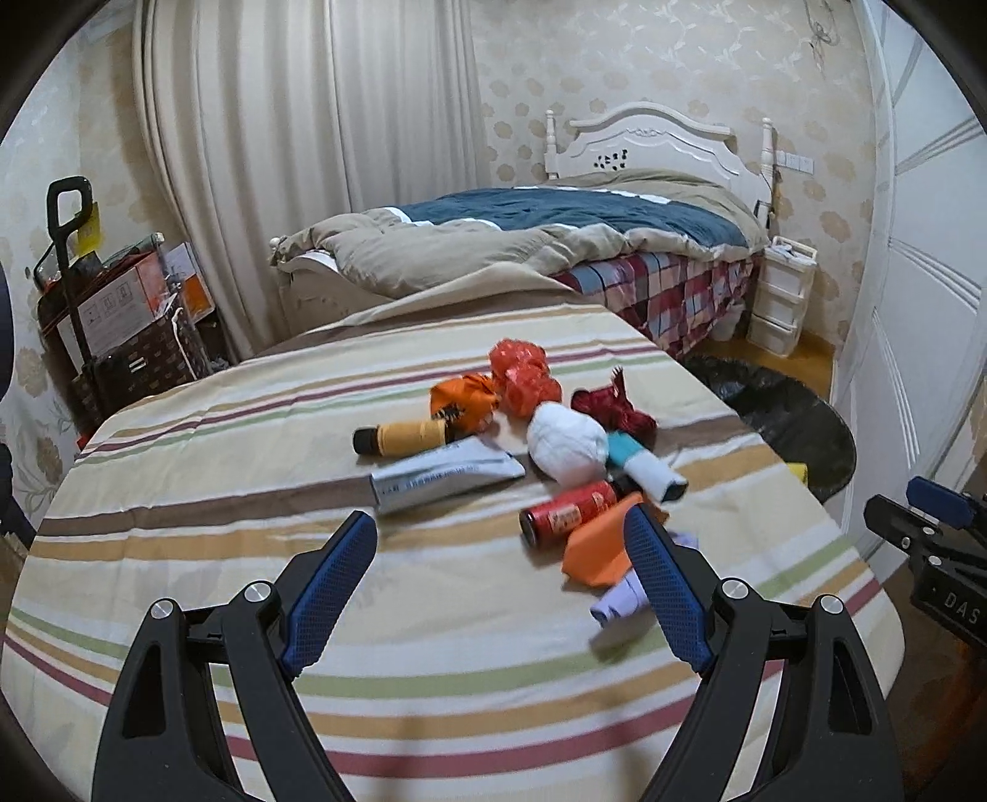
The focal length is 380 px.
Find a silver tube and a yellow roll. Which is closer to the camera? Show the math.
Silver tube: at (441, 482), depth ~ 21.8 cm
Yellow roll: at (404, 438), depth ~ 24.9 cm
Comparison: 21.8 < 24.9
Closer to the camera: silver tube
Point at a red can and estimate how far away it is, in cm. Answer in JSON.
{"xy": [568, 515], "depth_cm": 18.7}
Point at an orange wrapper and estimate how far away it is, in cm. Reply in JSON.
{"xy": [601, 548], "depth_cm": 17.1}
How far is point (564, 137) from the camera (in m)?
2.132
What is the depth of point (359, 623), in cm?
16.2
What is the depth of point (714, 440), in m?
0.246
